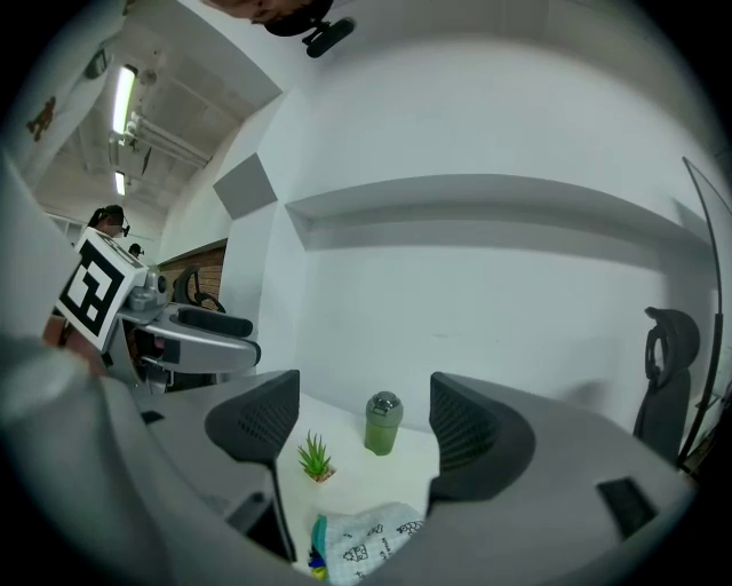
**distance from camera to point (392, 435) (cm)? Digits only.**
32.6

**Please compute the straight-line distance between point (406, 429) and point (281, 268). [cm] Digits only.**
70.6

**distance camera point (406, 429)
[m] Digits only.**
0.424

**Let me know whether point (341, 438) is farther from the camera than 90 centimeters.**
No.

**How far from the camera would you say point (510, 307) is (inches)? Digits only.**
16.9

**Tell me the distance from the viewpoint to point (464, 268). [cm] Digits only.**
49.2

